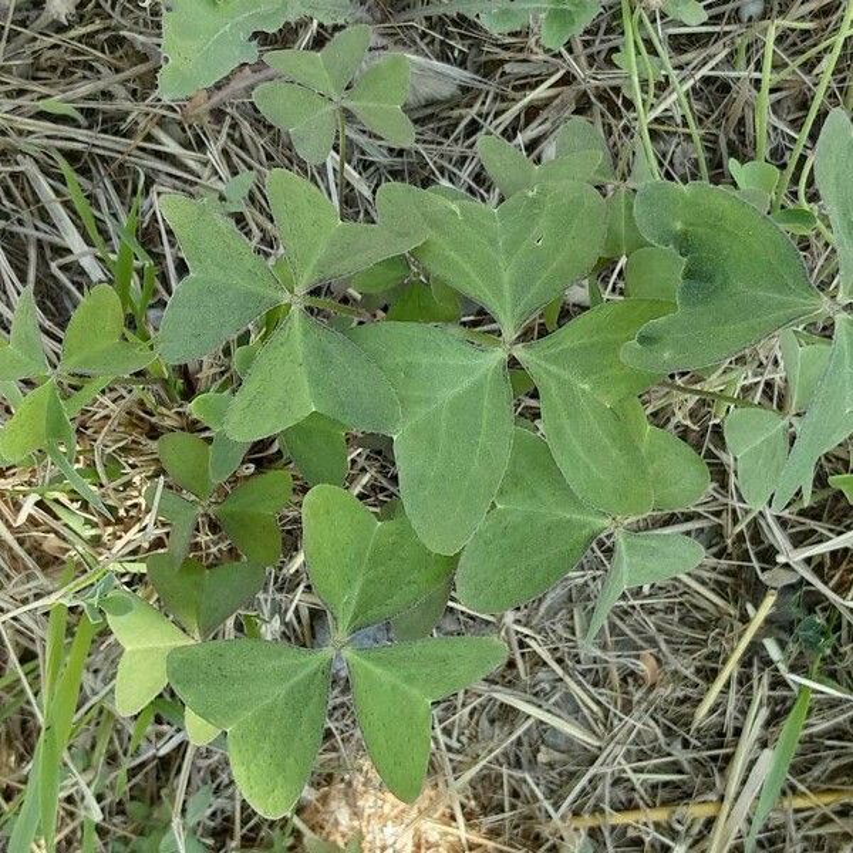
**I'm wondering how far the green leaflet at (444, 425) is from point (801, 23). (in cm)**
14.2

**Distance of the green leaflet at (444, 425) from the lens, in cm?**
26.1

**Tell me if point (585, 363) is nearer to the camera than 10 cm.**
no

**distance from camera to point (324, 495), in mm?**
270

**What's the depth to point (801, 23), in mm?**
336

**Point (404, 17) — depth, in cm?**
33.8

